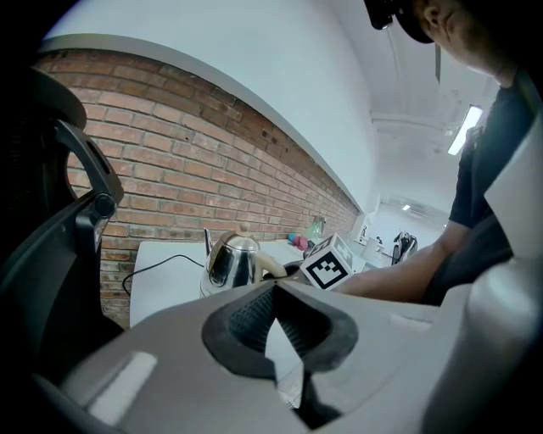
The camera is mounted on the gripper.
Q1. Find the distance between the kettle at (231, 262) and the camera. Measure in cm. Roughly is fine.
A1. around 25cm

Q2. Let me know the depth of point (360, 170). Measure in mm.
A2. around 1568mm

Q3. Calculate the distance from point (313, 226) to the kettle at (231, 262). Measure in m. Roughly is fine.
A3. around 0.90m

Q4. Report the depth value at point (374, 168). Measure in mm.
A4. around 2346mm

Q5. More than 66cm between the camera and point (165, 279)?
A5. no

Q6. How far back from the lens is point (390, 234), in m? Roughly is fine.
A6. around 4.09m

